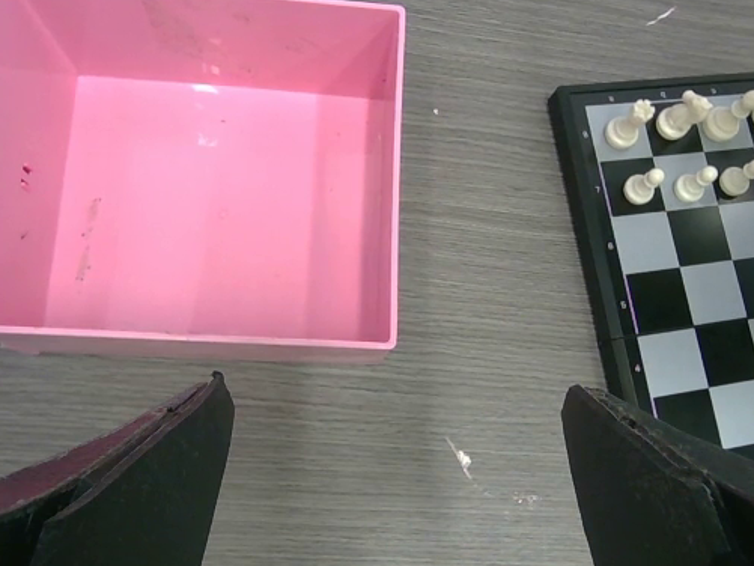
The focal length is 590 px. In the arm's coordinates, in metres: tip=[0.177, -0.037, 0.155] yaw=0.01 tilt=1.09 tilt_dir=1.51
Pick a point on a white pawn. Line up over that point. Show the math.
White pawn: pixel (691, 184)
Spot straight below the gripper: (365, 427)
Gap right in the image ≈ 0.170 m
Gap up in the image ≈ 0.127 m
Image right, in the arm's axes = (cos(yaw), sin(yaw)) = (cos(0.01), sin(0.01)) = (1.000, 0.010)
Image up, in the arm's axes = (-sin(yaw), cos(yaw)) = (-0.010, 1.000)
Move = gap right · image right + gap up · image up = 0.170 · (1.000, 0.010) + 0.127 · (-0.010, 1.000) = (0.169, 0.129) m
Goal = tip + move = (0.177, -0.037) + (0.169, 0.129) = (0.346, 0.092) m
Length of the move = √(0.169² + 0.129²) = 0.213 m
Lined up already (within 0.02 m)? 0.213 ≥ 0.02, so no
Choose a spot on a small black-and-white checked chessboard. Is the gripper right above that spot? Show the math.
Small black-and-white checked chessboard: pixel (705, 288)
Spot straight below the gripper: (365, 427)
Gap right in the image ≈ 0.176 m
Gap up in the image ≈ 0.072 m
Image right, in the arm's axes = (cos(yaw), sin(yaw)) = (cos(0.01), sin(0.01)) = (1.000, 0.010)
Image up, in the arm's axes = (-sin(yaw), cos(yaw)) = (-0.010, 1.000)
Move = gap right · image right + gap up · image up = 0.176 · (1.000, 0.010) + 0.072 · (-0.010, 1.000) = (0.175, 0.074) m
Goal = tip + move = (0.177, -0.037) + (0.175, 0.074) = (0.352, 0.037) m
Length of the move = √(0.175² + 0.074²) = 0.190 m
Lined up (within 0.02 m)? 0.190 ≥ 0.02, so no
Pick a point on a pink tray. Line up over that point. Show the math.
Pink tray: pixel (173, 184)
Spot straight below the gripper: (365, 427)
Gap right in the image ≈ -0.100 m
Gap up in the image ≈ 0.120 m
Image right, in the arm's axes = (cos(yaw), sin(yaw)) = (cos(0.01), sin(0.01)) = (1.000, 0.010)
Image up, in the arm's axes = (-sin(yaw), cos(yaw)) = (-0.010, 1.000)
Move = gap right · image right + gap up · image up = -0.100 · (1.000, 0.010) + 0.120 · (-0.010, 1.000) = (-0.101, 0.119) m
Goal = tip + move = (0.177, -0.037) + (-0.101, 0.119) = (0.076, 0.082) m
Length of the move = √((-0.101)² + 0.119²) = 0.156 m
Lined up already (within 0.02 m)? 0.156 ≥ 0.02, so no
